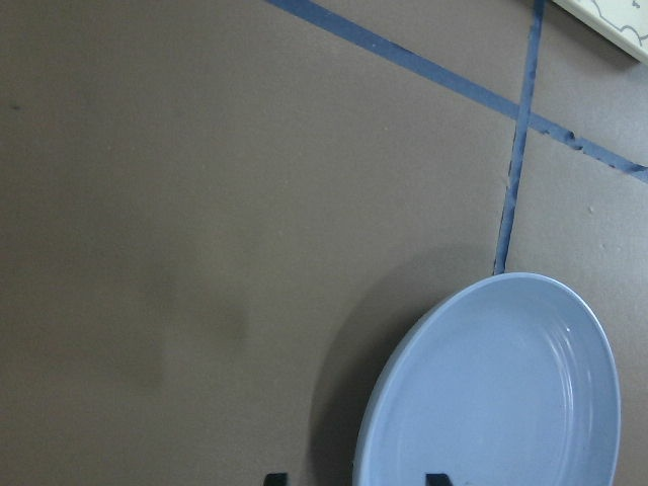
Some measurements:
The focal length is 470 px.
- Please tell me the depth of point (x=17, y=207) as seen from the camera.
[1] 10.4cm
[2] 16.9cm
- 2
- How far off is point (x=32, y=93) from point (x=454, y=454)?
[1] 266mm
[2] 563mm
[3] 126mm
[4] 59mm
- 1
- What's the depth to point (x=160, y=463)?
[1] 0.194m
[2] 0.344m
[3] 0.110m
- 1
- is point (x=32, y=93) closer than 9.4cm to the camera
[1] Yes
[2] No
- 2
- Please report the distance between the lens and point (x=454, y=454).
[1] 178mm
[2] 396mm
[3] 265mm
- 3
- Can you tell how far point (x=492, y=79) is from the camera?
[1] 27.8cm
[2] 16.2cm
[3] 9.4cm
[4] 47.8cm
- 1
